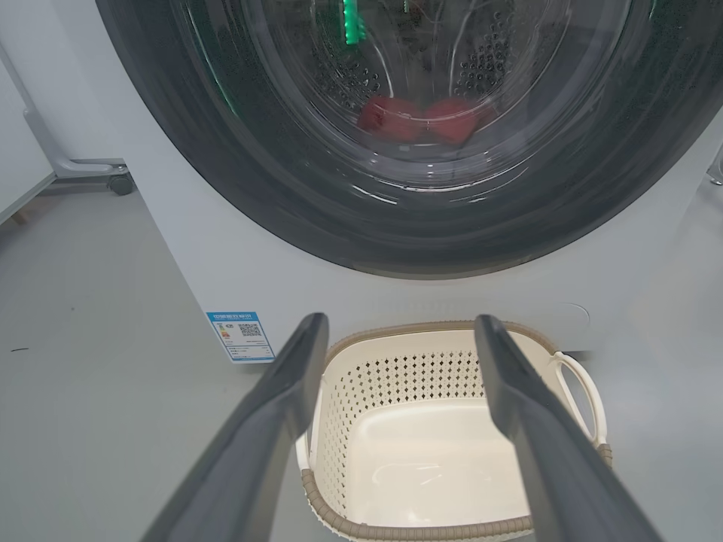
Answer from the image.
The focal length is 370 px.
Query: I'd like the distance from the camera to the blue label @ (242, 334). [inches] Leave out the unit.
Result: 20.3
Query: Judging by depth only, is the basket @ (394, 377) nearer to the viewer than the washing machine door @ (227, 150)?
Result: no
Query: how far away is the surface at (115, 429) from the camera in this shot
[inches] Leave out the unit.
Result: 20.6
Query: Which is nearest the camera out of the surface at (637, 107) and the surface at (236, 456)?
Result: surface at (236, 456)
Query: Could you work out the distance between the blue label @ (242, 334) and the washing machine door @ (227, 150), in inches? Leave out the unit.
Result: 10.7
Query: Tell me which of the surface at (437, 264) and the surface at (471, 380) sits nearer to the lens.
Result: surface at (437, 264)
